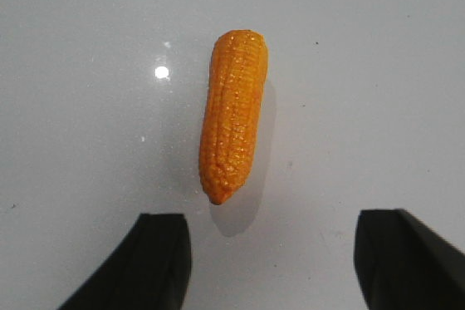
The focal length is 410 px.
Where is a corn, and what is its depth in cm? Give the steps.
Position in the image: (232, 125)
Opposite edges: (221, 204), (243, 29)
Apparent span = √((243 - 221)² + (204 - 29)²) = 176 px
Actual span ≈ 13.2 cm
Depth = focal length × actual span / apparent span = 410 × 13.2 / 176 = 30.8 cm
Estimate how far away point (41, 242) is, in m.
0.281
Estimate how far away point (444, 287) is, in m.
0.079
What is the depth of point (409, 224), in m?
0.100
